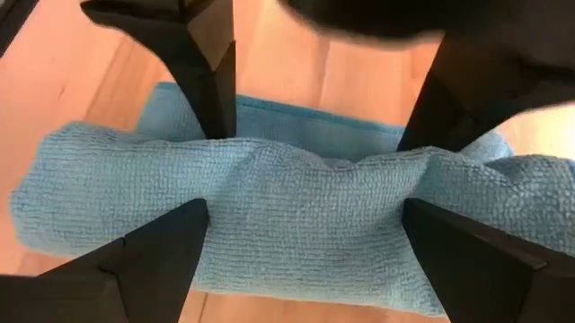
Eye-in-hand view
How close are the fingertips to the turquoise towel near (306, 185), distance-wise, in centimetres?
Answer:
1.5
